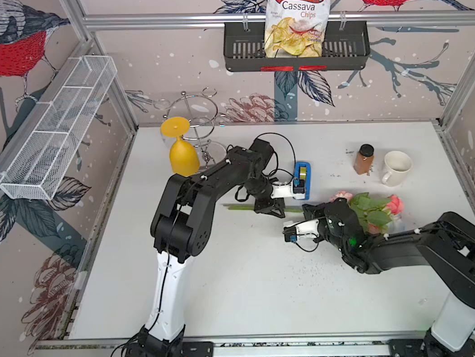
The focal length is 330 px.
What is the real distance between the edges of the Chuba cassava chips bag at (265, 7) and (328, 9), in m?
0.168
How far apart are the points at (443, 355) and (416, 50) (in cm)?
84.7
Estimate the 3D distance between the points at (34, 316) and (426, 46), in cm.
130.0
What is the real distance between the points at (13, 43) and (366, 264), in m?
0.909
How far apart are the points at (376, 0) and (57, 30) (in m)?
0.880
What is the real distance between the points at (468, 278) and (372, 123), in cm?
86.8
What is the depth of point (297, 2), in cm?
84.7
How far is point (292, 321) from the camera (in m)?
0.825
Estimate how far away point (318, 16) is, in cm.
87.3
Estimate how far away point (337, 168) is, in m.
1.105
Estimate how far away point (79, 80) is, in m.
0.904
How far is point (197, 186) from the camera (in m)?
0.604
